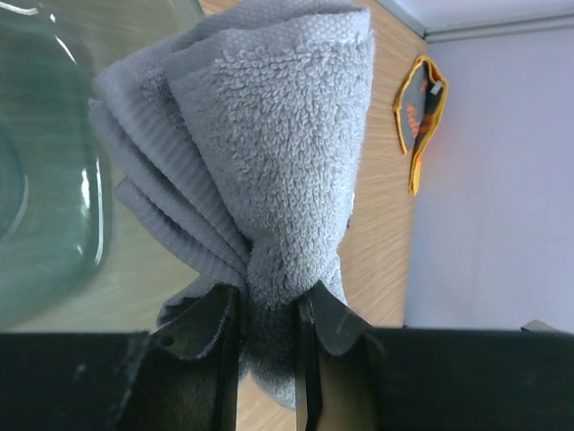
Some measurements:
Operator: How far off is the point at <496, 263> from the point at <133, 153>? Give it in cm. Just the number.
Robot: 92.6
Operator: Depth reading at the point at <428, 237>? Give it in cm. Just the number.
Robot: 93.9
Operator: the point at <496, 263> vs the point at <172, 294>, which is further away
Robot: point at <496, 263>
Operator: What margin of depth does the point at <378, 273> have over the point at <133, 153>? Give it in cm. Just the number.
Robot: 65.7
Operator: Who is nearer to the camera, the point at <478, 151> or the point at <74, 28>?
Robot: point at <74, 28>
